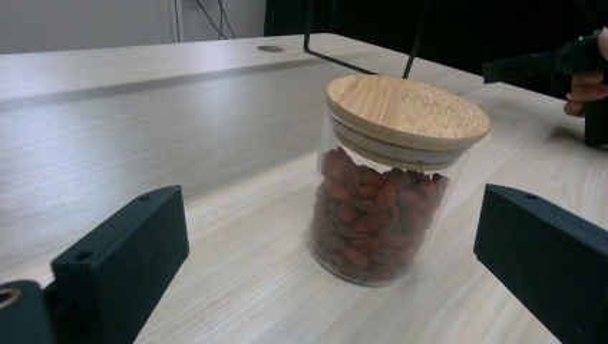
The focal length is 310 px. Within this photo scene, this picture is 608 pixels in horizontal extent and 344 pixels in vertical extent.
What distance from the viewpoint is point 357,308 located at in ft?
0.571

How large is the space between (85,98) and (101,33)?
50.50 inches

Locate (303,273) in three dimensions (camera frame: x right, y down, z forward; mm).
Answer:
(-1, 61, 190)

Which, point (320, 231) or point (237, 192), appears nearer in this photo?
point (320, 231)

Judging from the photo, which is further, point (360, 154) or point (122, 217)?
point (360, 154)

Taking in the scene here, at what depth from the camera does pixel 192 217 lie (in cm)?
21.8

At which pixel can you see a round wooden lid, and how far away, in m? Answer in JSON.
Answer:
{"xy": [407, 108], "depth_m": 0.158}

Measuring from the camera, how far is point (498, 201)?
8.5 centimetres

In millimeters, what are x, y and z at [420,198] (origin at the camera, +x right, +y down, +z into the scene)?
(58, 13, 155)

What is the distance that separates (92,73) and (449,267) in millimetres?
484

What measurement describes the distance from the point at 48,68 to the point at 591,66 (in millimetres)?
691

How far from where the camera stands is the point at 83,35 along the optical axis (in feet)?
4.303

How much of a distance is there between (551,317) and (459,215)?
19.6cm

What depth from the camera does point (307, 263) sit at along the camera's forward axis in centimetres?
19.6

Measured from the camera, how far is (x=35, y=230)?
0.643ft

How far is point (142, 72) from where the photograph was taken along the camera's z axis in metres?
0.448

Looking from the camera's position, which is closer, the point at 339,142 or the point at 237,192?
the point at 339,142

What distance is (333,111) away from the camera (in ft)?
0.512

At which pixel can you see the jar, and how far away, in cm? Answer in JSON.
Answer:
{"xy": [380, 215], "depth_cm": 16.0}
